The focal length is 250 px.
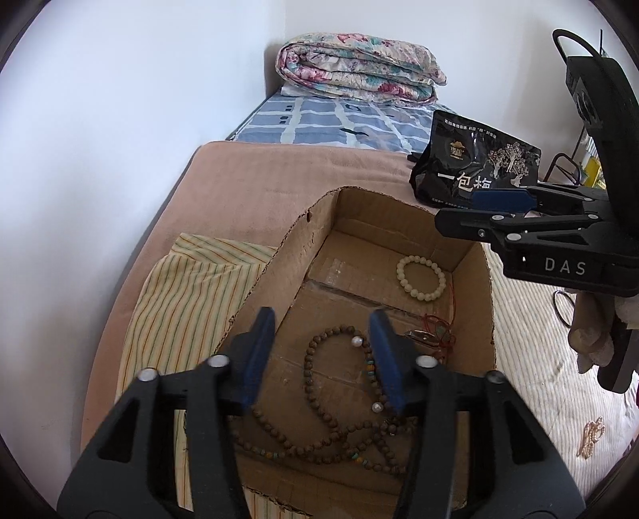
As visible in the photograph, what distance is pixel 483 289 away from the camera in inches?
7.20

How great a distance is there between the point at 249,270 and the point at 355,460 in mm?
195

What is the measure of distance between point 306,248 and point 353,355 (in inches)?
4.07

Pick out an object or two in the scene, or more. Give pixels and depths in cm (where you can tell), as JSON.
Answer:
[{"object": "striped cloth", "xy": [192, 296], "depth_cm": 21.4}, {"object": "white bead bracelet", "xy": [421, 278]}, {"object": "red-cord pendant", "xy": [437, 327]}, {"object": "open cardboard box", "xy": [280, 256], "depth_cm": 18.1}, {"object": "black ring", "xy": [559, 308]}, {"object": "black snack bag", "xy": [471, 168], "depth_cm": 31.3}]

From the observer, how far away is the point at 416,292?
0.227 metres

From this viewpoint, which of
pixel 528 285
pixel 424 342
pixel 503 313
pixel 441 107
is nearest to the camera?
pixel 424 342

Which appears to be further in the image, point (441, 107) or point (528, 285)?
point (441, 107)

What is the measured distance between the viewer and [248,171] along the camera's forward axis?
37.7cm

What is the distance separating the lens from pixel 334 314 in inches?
8.33

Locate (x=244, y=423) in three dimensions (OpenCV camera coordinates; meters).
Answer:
(-0.054, 0.121, 0.137)

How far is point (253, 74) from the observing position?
65.4 cm

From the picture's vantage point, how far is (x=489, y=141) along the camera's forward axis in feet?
0.946

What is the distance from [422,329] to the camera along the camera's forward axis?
0.205 meters

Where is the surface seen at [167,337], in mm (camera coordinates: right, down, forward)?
(-136, 76, 179)

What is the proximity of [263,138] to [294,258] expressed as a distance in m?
0.433

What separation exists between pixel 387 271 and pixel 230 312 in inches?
6.31

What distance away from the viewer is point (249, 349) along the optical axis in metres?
0.082

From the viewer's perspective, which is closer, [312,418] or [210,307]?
[312,418]
